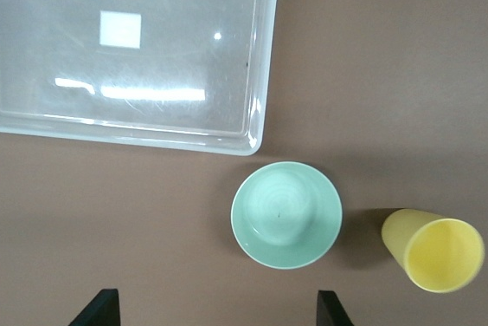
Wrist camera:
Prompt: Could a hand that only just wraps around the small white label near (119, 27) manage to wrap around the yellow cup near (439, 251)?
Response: no

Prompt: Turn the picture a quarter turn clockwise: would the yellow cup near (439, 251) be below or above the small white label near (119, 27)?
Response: below

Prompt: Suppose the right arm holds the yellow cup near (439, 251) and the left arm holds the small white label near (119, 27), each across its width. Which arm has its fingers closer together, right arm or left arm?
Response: left arm

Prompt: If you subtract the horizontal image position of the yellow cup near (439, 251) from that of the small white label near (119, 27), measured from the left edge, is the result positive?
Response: no

